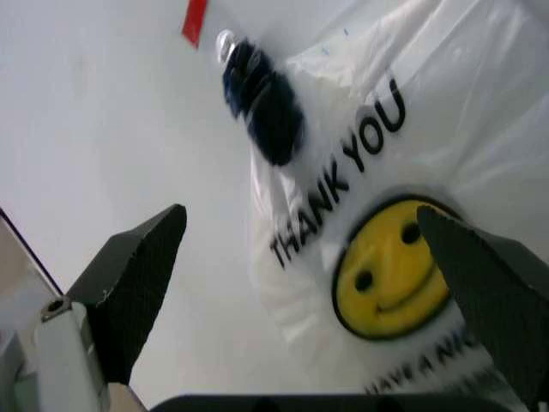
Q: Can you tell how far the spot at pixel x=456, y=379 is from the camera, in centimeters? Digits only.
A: 26.6
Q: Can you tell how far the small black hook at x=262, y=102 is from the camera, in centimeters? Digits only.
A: 26.9
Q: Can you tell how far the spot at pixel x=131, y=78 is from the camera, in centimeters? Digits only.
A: 39.4
